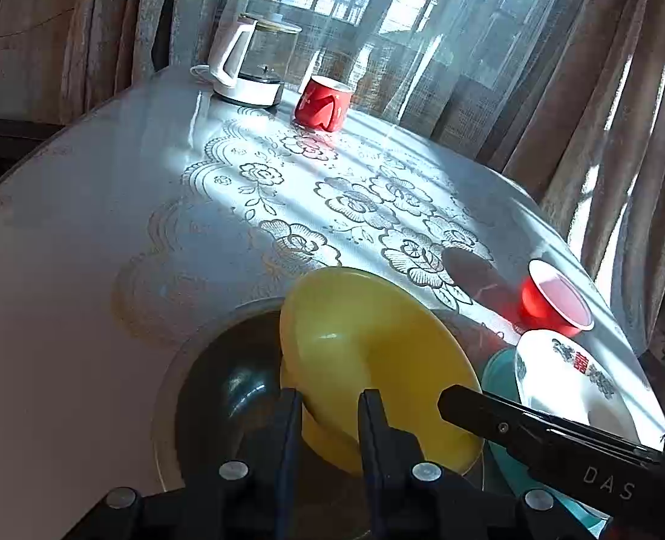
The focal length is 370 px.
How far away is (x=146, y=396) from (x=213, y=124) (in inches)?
17.53

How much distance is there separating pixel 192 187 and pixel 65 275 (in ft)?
0.580

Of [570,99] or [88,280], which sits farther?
[570,99]

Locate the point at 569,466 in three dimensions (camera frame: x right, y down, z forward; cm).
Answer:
(7.8, 6.2, 9.0)

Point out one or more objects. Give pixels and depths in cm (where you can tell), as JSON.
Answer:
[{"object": "round table", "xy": [30, 303], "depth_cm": 20.2}, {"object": "yellow bowl", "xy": [369, 357], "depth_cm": 18.9}, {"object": "teal dish", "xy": [499, 369], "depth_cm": 30.5}, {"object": "red mug", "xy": [324, 103], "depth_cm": 58.8}, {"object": "dark metal bowl", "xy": [224, 381], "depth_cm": 18.9}, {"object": "glass kettle", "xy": [254, 67]}]

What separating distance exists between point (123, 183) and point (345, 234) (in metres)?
0.248

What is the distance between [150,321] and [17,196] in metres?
0.223

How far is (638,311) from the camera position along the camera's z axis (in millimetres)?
1155

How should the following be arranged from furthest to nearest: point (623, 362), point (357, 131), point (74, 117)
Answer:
point (74, 117) > point (357, 131) > point (623, 362)

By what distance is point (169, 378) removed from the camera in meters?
0.157

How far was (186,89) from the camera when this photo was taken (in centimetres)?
60.6

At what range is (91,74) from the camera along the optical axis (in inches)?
35.36

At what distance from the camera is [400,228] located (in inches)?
18.33

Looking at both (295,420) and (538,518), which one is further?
(295,420)

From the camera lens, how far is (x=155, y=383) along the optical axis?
204 millimetres

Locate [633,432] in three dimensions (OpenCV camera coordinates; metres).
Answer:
(0.311, 0.157, 0.259)

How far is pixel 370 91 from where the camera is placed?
1057mm

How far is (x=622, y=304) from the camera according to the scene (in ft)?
3.712
